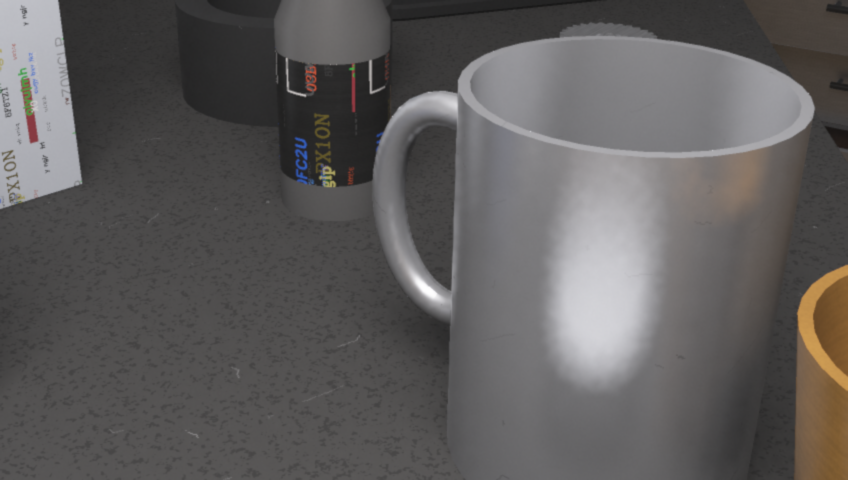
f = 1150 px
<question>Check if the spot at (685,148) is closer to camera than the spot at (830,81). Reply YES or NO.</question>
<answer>YES</answer>
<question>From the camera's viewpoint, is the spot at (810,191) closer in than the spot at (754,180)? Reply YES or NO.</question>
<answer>NO</answer>
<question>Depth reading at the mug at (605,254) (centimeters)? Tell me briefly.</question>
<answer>Roughly 25.9 cm.</answer>
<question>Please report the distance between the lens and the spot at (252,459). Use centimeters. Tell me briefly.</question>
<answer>Looks like 32.3 cm.</answer>
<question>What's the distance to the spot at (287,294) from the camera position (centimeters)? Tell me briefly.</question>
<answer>It's roughly 40.5 cm from the lens.</answer>
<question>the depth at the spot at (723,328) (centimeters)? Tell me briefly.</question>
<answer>27.3 cm from the camera.</answer>
